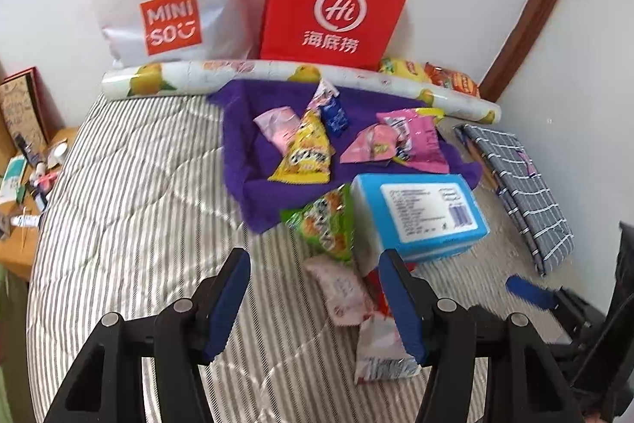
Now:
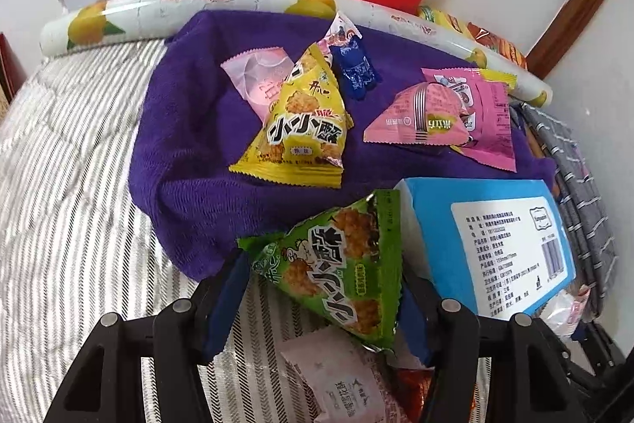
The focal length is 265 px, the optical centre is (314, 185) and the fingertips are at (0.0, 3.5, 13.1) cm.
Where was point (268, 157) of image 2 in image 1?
[290, 171]
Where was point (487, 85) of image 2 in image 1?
[418, 119]
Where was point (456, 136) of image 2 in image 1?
[390, 154]
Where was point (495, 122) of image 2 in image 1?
[425, 142]
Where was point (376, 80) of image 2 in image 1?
[347, 123]
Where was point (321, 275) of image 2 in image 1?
[320, 223]
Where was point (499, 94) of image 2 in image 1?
[427, 124]
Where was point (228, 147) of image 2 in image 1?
[265, 168]
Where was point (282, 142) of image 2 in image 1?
[298, 163]
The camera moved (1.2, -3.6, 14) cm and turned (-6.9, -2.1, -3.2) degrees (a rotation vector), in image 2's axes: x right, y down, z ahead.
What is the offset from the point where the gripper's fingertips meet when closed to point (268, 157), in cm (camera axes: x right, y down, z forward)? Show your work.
Match in image 1: (290, 171)
Lens distortion: small
Without the rotation = (290, 171) rotated by (6.9, 2.1, 3.2) degrees = (301, 138)
Disparity in x = 301 - 268 = 33 px
Pixels from centre = 301 - 314 = -13 px
Depth = (focal length × move right - pixels from centre × move ahead) / disparity = (265 × 1.2 - (-13) × 14) / 33 = (318 - (-182)) / 33 = 500 / 33 = 15.2 cm
Right of the camera = (x - centre x) × depth / focal length = (268 - 314) × 15.2 / 265 = -2.6 cm
Down from the camera = (y - centre y) × depth / focal length = (157 - 185) × 15.2 / 265 = -1.6 cm
From the fingertips = (right, down, depth) - fingertips = (-2.6, -1.6, 15.2) - (0.0, 3.5, 13.1) = (-2.6, -5.1, 2.1) cm
Between the fingers? no
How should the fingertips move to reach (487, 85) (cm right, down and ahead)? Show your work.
Match in image 1: (418, 119)
Lens distortion: too large to triangulate
Depth by eye ≈ 18.8 cm
Right of the camera ≈ 15.5 cm
Down from the camera ≈ -9.1 cm
From the fingertips = (right, down, depth) - fingertips = (15.5, -9.1, 18.8) - (0.0, 3.5, 13.1) = (15.5, -12.6, 5.7) cm
Between the fingers? no
